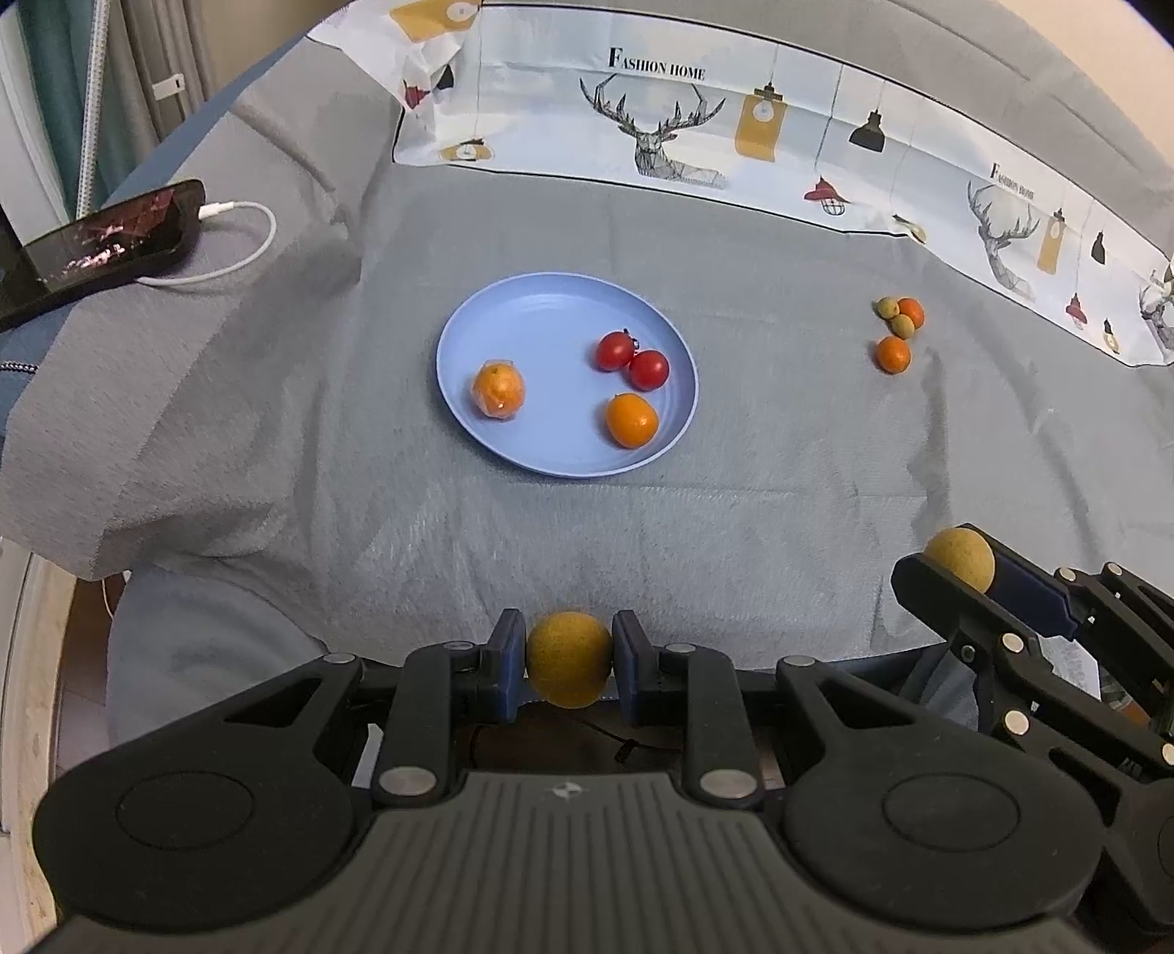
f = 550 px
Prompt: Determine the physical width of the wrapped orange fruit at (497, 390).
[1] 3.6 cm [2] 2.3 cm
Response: 1

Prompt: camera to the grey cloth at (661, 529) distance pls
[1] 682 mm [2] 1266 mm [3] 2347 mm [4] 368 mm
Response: 4

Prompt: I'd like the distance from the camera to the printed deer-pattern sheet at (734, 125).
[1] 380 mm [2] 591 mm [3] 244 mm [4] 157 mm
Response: 2

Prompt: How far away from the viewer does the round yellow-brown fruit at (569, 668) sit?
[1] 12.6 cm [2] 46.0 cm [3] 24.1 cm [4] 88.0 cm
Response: 1

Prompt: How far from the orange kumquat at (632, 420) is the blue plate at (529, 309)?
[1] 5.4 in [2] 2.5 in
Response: 1

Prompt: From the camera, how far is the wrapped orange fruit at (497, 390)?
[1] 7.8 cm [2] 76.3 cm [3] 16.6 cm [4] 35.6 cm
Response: 4

